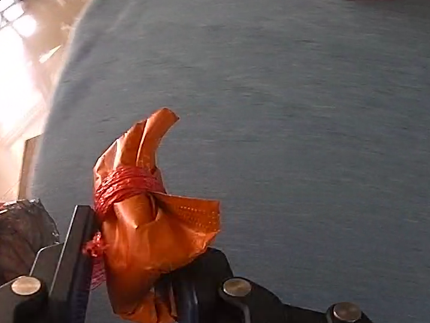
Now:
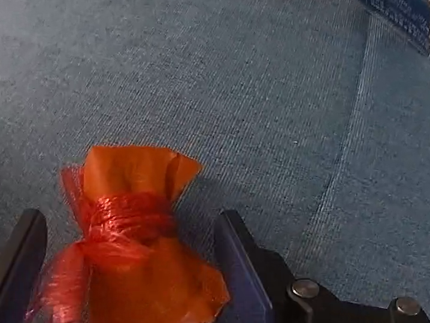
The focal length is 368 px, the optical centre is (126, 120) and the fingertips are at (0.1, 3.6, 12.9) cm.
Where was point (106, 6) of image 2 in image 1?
[334, 59]
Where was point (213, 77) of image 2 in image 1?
out of view
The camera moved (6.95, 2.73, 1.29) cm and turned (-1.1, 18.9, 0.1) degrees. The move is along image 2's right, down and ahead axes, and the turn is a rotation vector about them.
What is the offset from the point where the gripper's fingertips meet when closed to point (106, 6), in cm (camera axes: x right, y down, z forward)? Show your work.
In image 1: (334, 59)
Lens distortion: too large to triangulate
Depth by eye ≈ 21.6 cm
Right of the camera ≈ -1.2 cm
Down from the camera ≈ -6.9 cm
From the fingertips = (right, down, depth) - fingertips = (-1.2, -6.9, 21.6) - (0.1, 3.6, 12.9) = (-1.3, -10.5, 8.7) cm
Would the fingertips close on that exact spot? no
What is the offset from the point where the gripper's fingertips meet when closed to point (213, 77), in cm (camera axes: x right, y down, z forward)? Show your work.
In image 1: out of view, so can't triangulate
Depth by eye ≈ 16.8 cm
Right of the camera = (x - centre x) × depth / focal length = (213 - 126) × 16.8 / 368 = 4.0 cm
Down from the camera = (y - centre y) × depth / focal length = (77 - 120) × 16.8 / 368 = -2.0 cm
From the fingertips = (right, down, depth) - fingertips = (4.0, -2.0, 16.8) - (0.1, 3.6, 12.9) = (3.9, -5.6, 3.9) cm
Would the fingertips close on that exact spot? no
